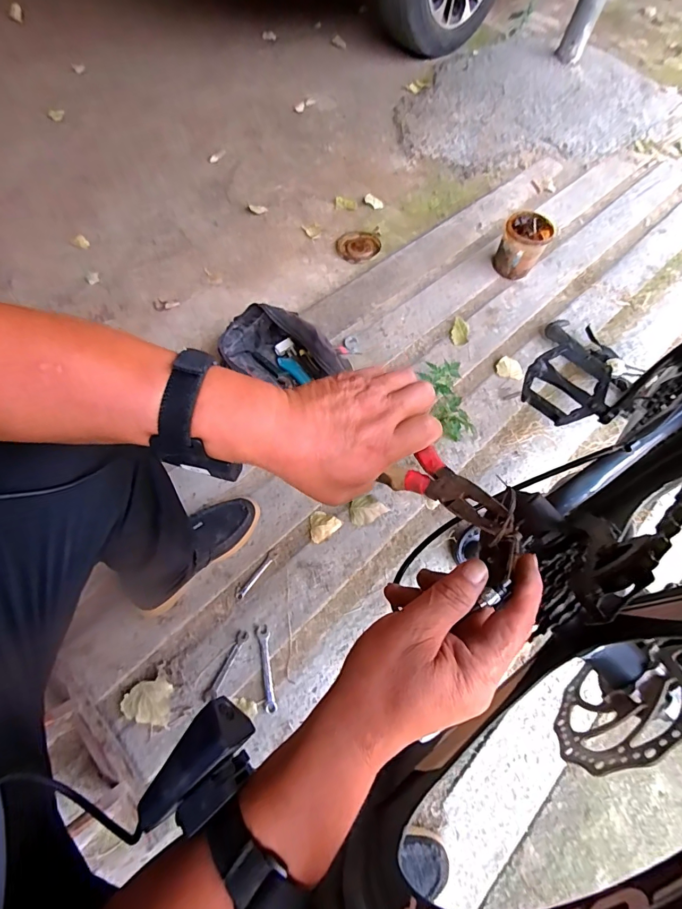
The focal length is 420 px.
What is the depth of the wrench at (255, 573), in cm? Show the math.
Opposite edges: (273, 554), (237, 599)
Real span parallel to the image plane ≈ 11.3 cm
Span in the image = √((273 - 237)² + (599 - 554)²) = 58 px
Depth = focal length × real span / span in the image = 420 × 11.3 / 58 = 81.8 cm
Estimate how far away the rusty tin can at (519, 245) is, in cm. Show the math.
Opposite edges: (541, 214), (499, 275)
Real span parallel to the image plane ≈ 21.0 cm
Span in the image = √((541 - 499)² + (275 - 214)²) = 74 px
Depth = focal length × real span / span in the image = 420 × 21.0 / 74 = 119.2 cm
